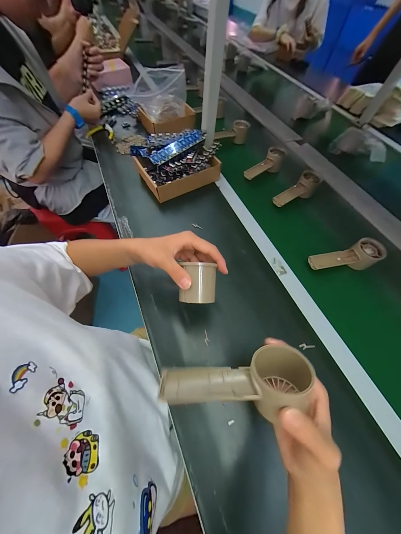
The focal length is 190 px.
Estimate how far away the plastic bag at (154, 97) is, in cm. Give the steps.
Opposite edges: (157, 68), (157, 123)
Actual size: about 18.1 cm
Size in pixels = 123 - 68 = 55 px
Depth = focal length * actual size / size in pixels = 190 * 18.1 / 55 = 62.5 cm
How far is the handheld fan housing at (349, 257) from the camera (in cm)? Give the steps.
Opposite edges: (313, 269), (383, 245)
Actual size: about 16.9 cm
Size in pixels = sqrt((383 - 313)^2 + (269 - 245)^2) = 74 px
Depth = focal length * actual size / size in pixels = 190 * 16.9 / 74 = 43.4 cm
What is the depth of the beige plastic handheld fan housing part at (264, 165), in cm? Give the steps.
Opposite edges: (249, 180), (283, 149)
Actual size: about 14.2 cm
Size in pixels = sqrt((283 - 249)^2 + (180 - 149)^2) = 46 px
Depth = focal length * actual size / size in pixels = 190 * 14.2 / 46 = 58.7 cm
